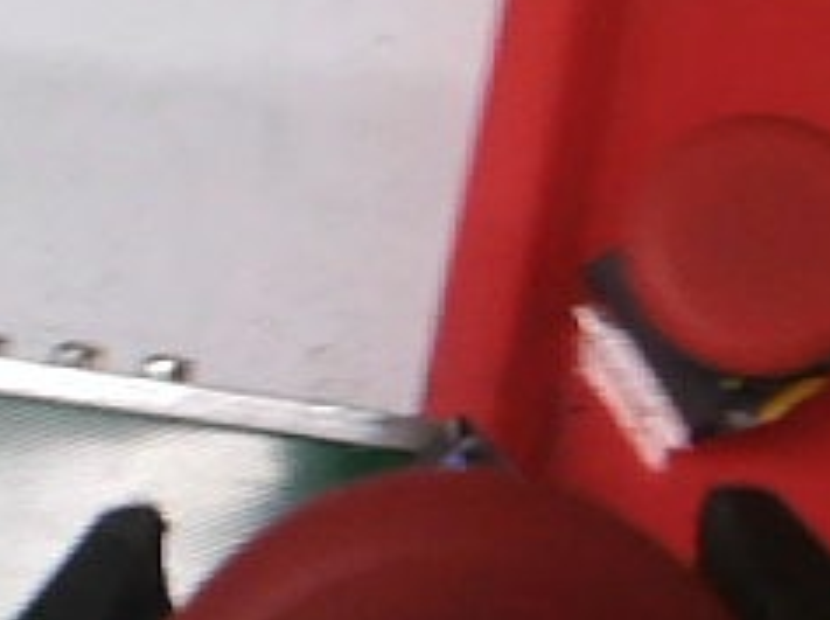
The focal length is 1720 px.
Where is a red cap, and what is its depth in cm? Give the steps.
Pixel: (761, 222)
Edges: (700, 359), (815, 127)
Apparent span = sqrt((815 - 700)^2 + (359 - 127)^2) = 259 px
Physical span ≈ 3.7 cm
Distance = focal length * physical span / apparent span = 1720 * 3.7 / 259 = 24.6 cm
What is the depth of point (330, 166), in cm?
32.9
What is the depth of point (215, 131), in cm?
33.1
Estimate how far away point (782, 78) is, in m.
0.33
